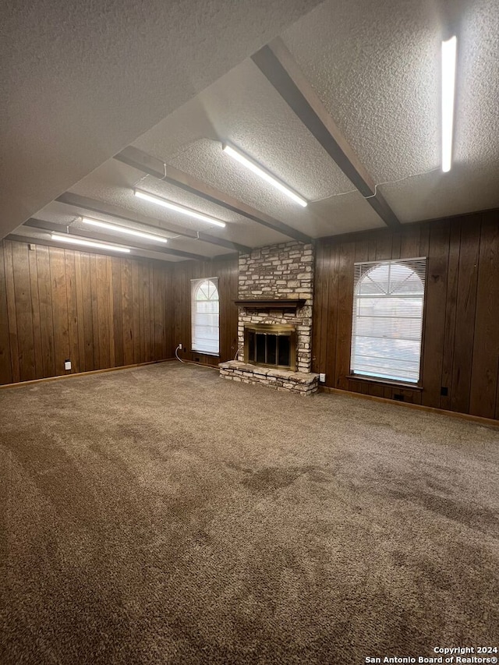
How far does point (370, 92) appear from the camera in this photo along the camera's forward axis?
159cm

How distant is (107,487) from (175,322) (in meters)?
5.43

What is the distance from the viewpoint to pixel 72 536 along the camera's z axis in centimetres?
171

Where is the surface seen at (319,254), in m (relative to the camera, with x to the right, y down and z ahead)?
(1.19, -1.33, 4.82)

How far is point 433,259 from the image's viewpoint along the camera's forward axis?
381 cm

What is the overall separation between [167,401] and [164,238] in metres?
2.66

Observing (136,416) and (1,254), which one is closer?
(136,416)

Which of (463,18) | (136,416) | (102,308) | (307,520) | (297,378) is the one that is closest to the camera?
(463,18)

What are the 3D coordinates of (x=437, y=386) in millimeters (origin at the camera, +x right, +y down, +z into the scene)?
(2575, 739, 3867)

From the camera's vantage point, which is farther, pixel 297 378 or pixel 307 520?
pixel 297 378

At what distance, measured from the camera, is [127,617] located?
1.26 m

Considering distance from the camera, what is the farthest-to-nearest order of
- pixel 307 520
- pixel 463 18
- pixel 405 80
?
pixel 307 520
pixel 405 80
pixel 463 18

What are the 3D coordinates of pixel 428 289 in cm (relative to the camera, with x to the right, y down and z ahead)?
(245, -59, 386)

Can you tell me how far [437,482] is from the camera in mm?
2322

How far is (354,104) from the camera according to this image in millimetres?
1682

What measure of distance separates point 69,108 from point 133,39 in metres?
0.58

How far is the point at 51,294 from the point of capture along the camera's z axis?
207 inches

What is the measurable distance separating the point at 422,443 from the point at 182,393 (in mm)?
3387

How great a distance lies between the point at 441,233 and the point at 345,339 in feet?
6.37

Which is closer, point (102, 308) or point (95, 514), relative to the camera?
point (95, 514)

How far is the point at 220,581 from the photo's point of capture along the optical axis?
1.44 m

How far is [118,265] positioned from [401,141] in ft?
18.7

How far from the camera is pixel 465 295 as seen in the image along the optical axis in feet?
11.9
